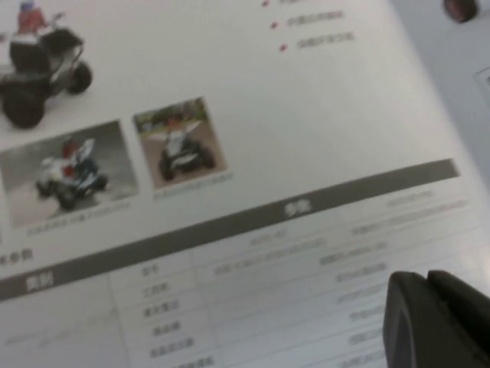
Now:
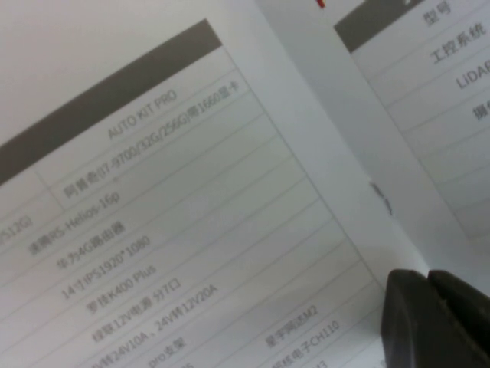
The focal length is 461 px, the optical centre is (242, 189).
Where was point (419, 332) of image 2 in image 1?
on the gripper
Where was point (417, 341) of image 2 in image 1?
on the gripper
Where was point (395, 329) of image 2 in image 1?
on the gripper
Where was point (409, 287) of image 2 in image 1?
on the gripper
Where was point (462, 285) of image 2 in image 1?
on the gripper
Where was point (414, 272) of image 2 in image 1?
on the gripper
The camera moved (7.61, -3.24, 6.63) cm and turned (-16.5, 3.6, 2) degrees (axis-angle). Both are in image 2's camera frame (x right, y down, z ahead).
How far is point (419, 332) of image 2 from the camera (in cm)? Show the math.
In image 1: it moves with the camera, so can't triangulate
Estimated depth ≈ 8.2 cm
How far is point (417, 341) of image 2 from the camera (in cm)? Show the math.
In image 1: it moves with the camera, so can't triangulate
Estimated depth ≈ 7.9 cm
